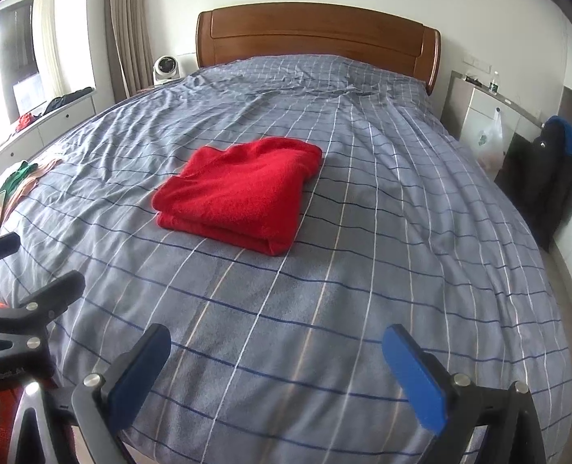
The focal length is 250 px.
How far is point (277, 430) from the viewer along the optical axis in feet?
0.513

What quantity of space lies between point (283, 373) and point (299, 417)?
0.136ft

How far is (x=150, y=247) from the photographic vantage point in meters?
0.275

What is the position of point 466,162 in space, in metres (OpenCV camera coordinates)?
(0.456, -0.187, 0.499)

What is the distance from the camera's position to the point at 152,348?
87 millimetres

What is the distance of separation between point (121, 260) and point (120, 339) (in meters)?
0.101

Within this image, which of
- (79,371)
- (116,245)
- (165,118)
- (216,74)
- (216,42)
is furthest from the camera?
(216,42)

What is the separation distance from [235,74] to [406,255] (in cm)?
142.8

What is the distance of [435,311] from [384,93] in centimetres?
128.1

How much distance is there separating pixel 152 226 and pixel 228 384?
0.229 meters

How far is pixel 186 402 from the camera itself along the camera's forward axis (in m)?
0.167

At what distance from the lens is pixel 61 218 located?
1.037 feet

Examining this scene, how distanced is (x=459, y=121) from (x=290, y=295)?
5.781 feet

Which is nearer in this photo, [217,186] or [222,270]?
[222,270]

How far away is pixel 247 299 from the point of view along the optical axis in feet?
0.765

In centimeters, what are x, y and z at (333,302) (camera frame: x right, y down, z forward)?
(4.6, 6.8, 23.5)

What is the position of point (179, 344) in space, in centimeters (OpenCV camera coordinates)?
(-9.7, 10.2, 19.7)

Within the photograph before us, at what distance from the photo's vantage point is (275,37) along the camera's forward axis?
141.4 centimetres

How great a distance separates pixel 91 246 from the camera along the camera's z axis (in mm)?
273

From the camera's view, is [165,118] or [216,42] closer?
[165,118]

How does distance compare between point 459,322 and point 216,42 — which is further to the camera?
point 216,42

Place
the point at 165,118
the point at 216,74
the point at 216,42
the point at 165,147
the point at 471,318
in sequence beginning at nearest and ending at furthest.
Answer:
the point at 471,318 → the point at 165,147 → the point at 165,118 → the point at 216,74 → the point at 216,42

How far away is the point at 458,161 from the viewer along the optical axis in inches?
19.58
